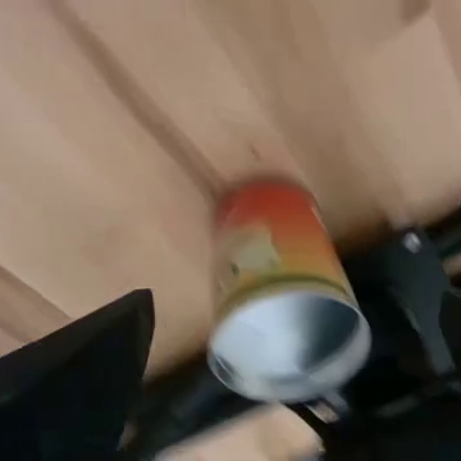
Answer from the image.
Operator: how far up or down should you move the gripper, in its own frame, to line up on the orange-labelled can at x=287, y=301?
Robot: 0.021 m down.
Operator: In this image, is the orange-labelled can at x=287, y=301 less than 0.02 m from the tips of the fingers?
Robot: No.
